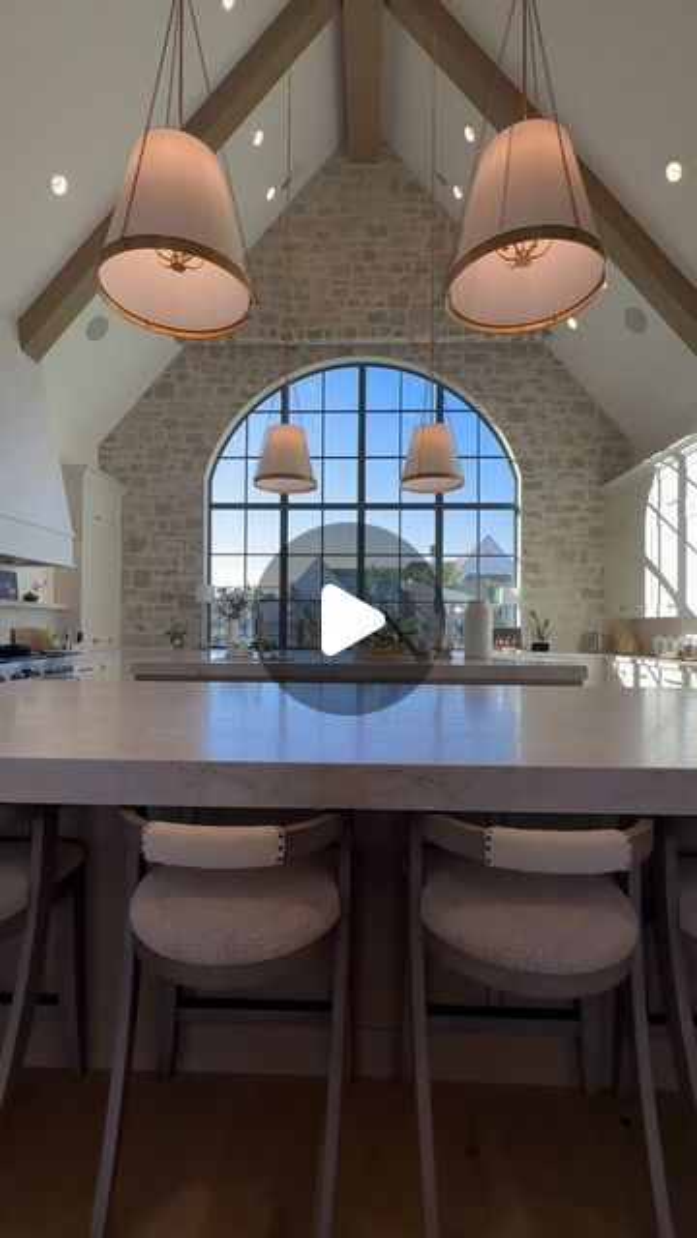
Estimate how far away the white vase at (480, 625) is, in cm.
420.7
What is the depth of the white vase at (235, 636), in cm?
537.9
